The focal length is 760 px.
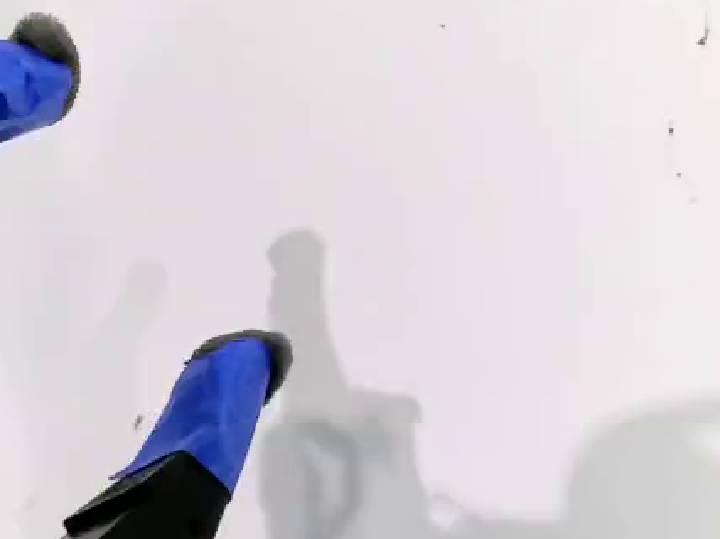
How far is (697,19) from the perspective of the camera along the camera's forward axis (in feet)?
0.56

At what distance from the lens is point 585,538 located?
7.25 inches

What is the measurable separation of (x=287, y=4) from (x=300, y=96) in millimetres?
29

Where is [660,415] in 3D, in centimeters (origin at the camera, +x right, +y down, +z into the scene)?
(6.7, 3.2, 17.5)

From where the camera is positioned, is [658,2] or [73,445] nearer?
[658,2]

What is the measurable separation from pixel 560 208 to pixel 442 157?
34 millimetres

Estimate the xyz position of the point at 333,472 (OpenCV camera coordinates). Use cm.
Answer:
(-0.8, 5.8, 21.7)

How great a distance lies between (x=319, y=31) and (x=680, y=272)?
118 millimetres

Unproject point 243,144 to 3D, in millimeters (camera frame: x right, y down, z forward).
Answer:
(-36, -39, 234)

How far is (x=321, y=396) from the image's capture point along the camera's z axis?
0.22 m

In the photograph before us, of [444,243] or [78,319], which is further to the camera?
[78,319]

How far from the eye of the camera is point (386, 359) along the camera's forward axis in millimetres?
208

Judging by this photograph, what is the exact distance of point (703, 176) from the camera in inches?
6.72

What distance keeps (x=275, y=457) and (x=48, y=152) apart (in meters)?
0.14

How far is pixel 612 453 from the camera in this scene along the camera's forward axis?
179 mm

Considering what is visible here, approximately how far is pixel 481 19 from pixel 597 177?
0.168 feet

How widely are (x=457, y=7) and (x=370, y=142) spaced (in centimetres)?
4.2

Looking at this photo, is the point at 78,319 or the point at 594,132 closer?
the point at 594,132

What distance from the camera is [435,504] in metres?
0.20

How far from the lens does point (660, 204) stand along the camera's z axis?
0.574ft

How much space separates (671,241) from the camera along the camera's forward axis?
0.17m
